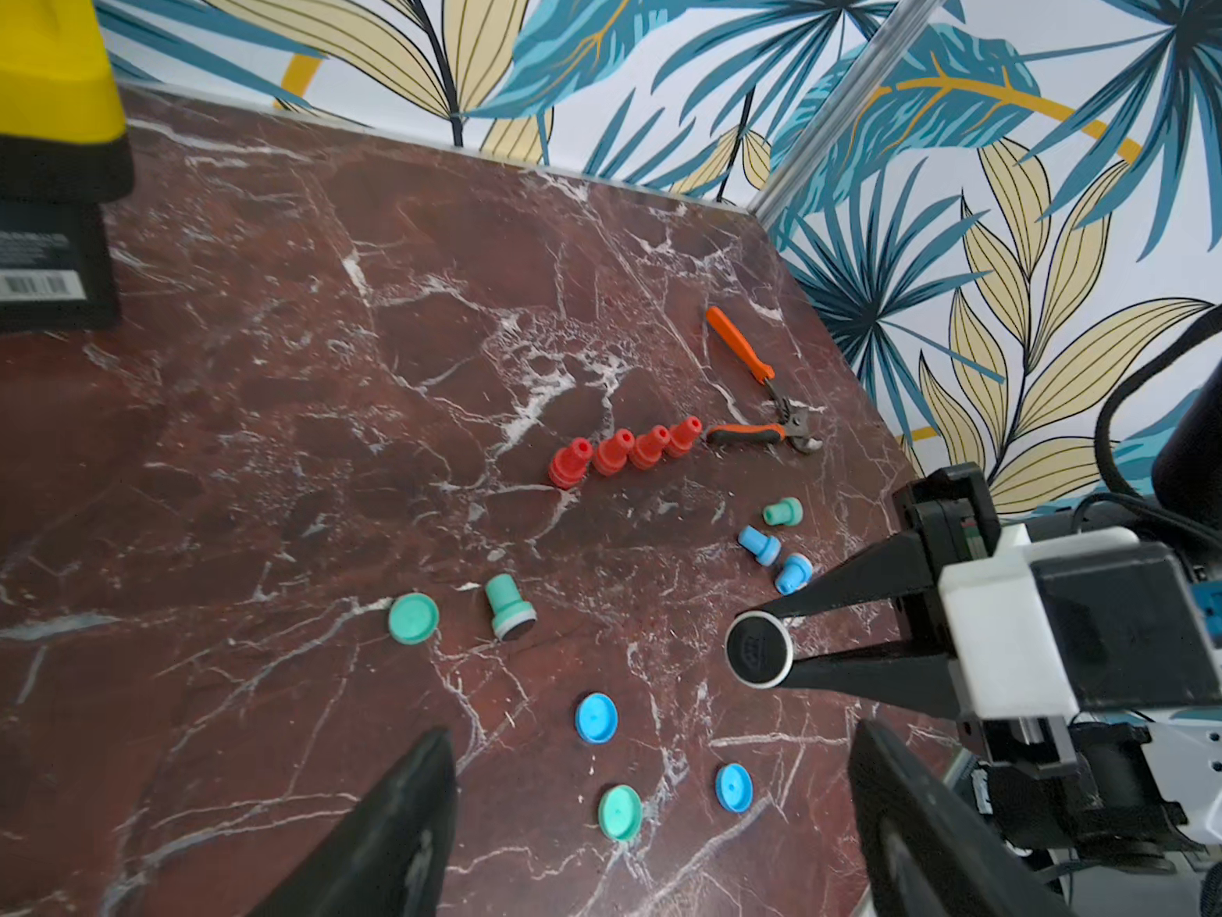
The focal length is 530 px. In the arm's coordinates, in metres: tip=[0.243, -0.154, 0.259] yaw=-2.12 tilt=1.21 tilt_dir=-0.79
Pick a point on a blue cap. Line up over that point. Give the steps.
Blue cap: at (597, 718)
Where the gripper would land: (384, 836)
Gap right in the image ~ 0.111 m
Gap up in the image ~ 0.062 m
Image right, in the arm's axes = (cos(yaw), sin(yaw)) = (cos(-2.12), sin(-2.12)) = (-0.522, -0.853)
Image up, in the arm's axes = (-sin(yaw), cos(yaw)) = (0.853, -0.522)
Move = gap right * image right + gap up * image up = 0.111 * (-0.522, -0.853) + 0.062 * (0.853, -0.522) = (-0.005, -0.127) m
Goal = tip + move = (0.243, -0.154) + (-0.005, -0.127) = (0.238, -0.281) m
Distance to move = sqrt((-0.005)**2 + (-0.127)**2) = 0.127 m
Lined up to begin with (within 0.02 m)? 0.127 >= 0.02, so no
